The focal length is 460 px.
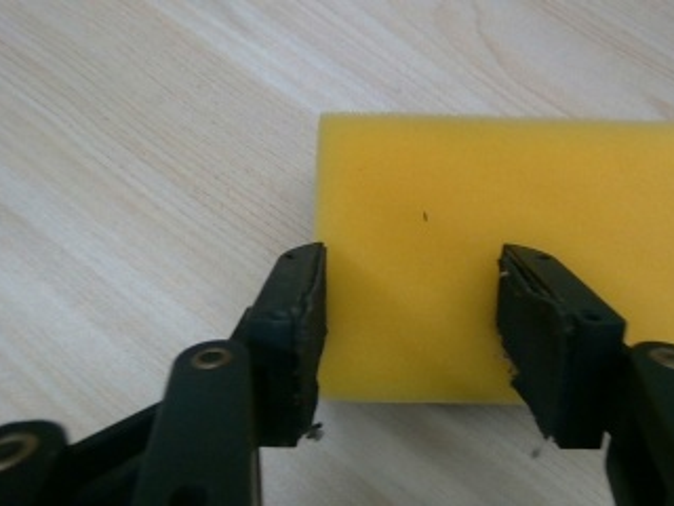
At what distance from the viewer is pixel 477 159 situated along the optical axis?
11.5 cm

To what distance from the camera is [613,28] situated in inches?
5.92

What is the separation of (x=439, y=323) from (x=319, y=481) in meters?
0.067

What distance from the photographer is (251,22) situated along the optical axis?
0.160 meters

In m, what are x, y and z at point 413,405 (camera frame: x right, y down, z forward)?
(0.023, 0.044, 0.132)

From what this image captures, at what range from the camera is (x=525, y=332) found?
0.263ft

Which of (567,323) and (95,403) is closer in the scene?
(567,323)

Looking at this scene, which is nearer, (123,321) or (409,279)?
(409,279)

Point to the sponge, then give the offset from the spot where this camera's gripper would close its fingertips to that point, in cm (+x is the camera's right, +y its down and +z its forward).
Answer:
(582,211), offset (4.4, -1.7, 0.0)

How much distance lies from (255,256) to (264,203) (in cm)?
1.7

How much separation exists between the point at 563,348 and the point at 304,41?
0.133 metres

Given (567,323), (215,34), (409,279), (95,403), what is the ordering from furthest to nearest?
(215,34)
(95,403)
(409,279)
(567,323)

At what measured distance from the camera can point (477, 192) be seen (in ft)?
0.375

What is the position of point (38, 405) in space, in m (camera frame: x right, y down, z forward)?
(-0.087, 0.045, 0.140)

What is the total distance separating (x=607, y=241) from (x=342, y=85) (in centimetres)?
9.6

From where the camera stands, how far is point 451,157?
116 mm

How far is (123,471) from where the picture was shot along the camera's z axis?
6.3cm

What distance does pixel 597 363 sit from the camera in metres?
0.067
